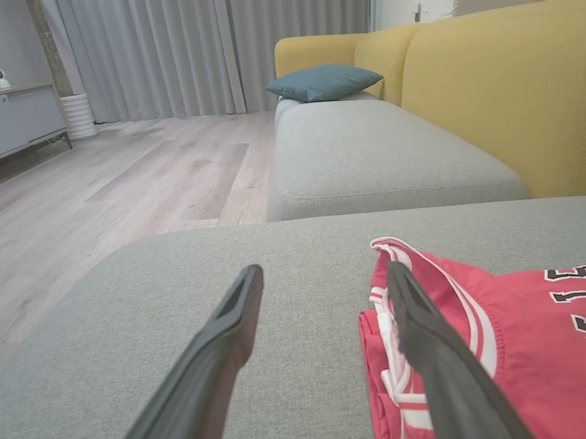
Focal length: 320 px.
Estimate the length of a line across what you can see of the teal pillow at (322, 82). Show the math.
True size ≈ 65.9 cm
Endpoints: (265, 87), (382, 78)
Apparent size = √((382 - 265)² + (87 - 78)²) = 117 px
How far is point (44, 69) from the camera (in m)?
2.570
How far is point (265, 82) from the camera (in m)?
3.396
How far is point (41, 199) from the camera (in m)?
1.589
